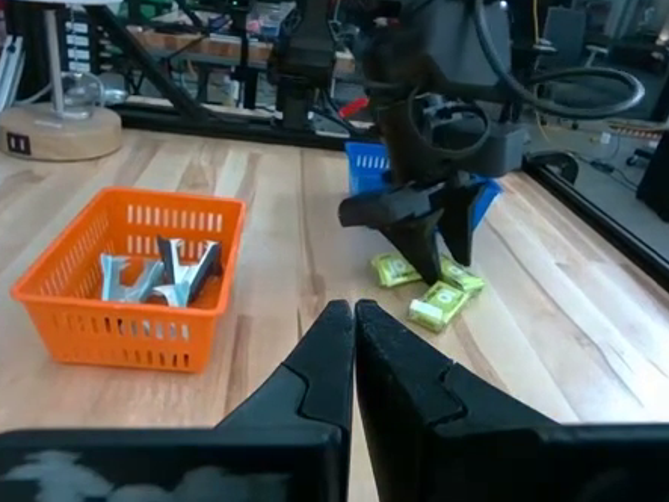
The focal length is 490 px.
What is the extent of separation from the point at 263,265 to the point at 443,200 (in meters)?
0.16

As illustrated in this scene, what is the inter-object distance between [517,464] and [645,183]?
3.94m

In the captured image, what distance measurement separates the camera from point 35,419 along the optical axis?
25.2 cm

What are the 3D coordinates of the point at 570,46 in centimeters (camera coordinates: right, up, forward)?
(191.2, 166.4, 400.8)

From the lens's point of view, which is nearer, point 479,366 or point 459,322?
point 479,366

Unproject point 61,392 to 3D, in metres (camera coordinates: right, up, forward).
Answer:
(-0.154, -0.079, 0.270)

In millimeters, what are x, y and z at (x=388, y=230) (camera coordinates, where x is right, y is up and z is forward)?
(45, 17, 415)

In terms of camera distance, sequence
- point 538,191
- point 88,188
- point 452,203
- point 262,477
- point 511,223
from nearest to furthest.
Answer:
point 262,477 < point 452,203 < point 88,188 < point 511,223 < point 538,191

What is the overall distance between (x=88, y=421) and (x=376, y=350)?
0.23 m

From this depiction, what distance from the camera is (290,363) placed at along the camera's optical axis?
7.6 centimetres

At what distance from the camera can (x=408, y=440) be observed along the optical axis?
0.07 m

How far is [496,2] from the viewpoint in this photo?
12.72 inches

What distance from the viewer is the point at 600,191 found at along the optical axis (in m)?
3.51

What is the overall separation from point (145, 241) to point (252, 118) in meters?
0.41

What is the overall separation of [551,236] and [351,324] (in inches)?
20.92

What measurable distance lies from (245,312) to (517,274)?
26.7 cm

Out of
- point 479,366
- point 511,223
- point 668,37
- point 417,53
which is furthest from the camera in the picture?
point 668,37

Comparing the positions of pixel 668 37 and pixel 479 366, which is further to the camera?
pixel 668 37

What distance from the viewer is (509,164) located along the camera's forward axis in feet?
1.23

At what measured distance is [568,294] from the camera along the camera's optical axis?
454 millimetres

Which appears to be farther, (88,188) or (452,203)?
(88,188)

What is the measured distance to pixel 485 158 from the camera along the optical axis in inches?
14.47

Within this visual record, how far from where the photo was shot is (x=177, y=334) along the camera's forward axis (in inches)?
11.02
